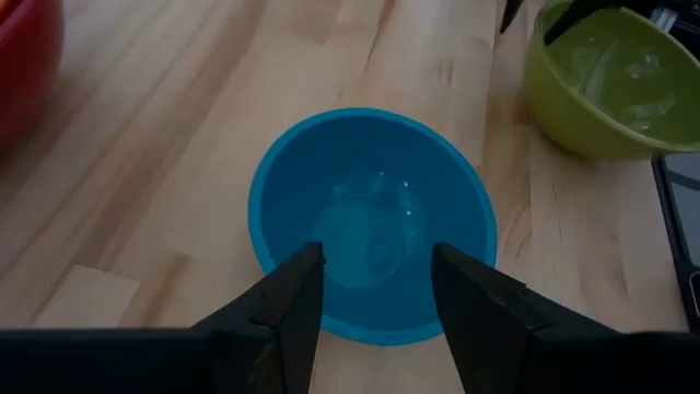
Q: Depth to the surface at [185, 201], please. Use cm. No need to be exact. Return JSON.
A: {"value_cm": 26}
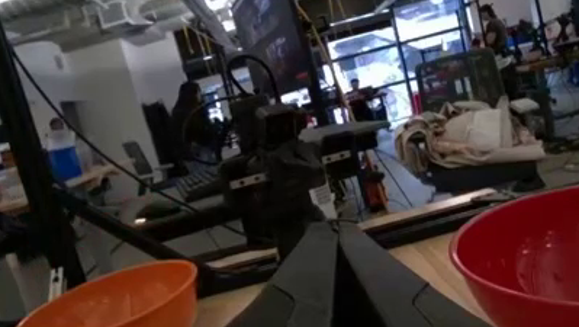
Q: Depth to the surface at [283, 90], please. Use cm. No need to be exact. Return JSON.
A: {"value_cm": 131}
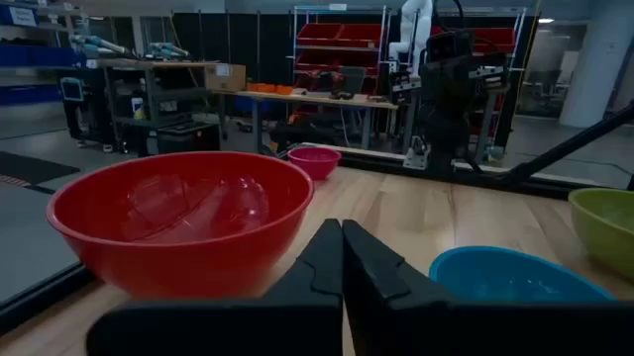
Q: Depth to the surface at [29, 121], please. Use cm. No need to be exact. Return JSON.
A: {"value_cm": 426}
